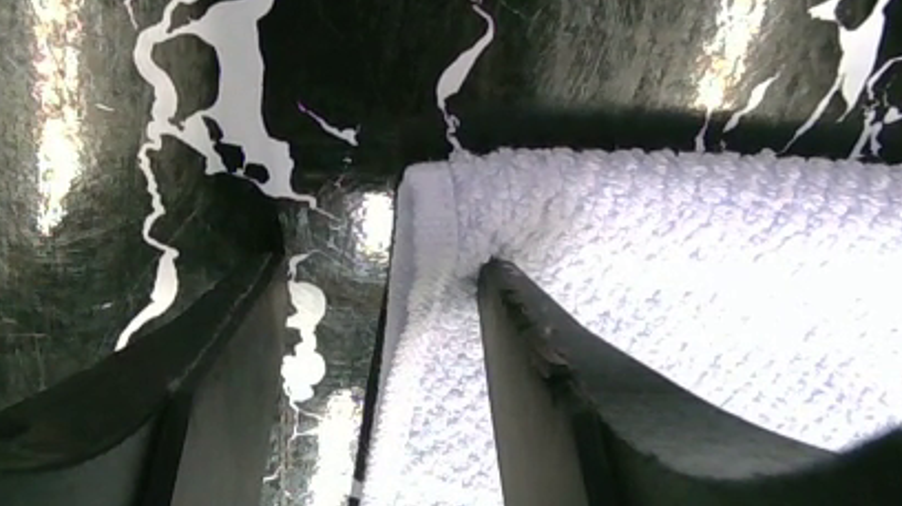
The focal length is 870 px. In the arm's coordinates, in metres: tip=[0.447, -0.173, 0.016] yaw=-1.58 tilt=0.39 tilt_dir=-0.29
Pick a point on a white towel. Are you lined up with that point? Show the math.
White towel: pixel (836, 301)
Where the gripper would land: (378, 272)
Error right in the image: about 0.083 m
Error up in the image: about -0.007 m
Image right, in the arm's axes = (cos(yaw), sin(yaw)) = (cos(-1.58), sin(-1.58)) = (-0.009, -1.000)
Image up, in the arm's axes = (-sin(yaw), cos(yaw)) = (1.000, -0.009)
Move = error right * image right + error up * image up = 0.083 * (-0.009, -1.000) + (-0.007) * (1.000, -0.009) = (-0.008, -0.083) m
Target = tip + move = (0.447, -0.173) + (-0.008, -0.083) = (0.439, -0.256) m
Length of the move = sqrt((-0.008)^2 + (-0.083)^2) = 0.083 m
Lined up (within 0.02 m)? 0.083 >= 0.02, so no
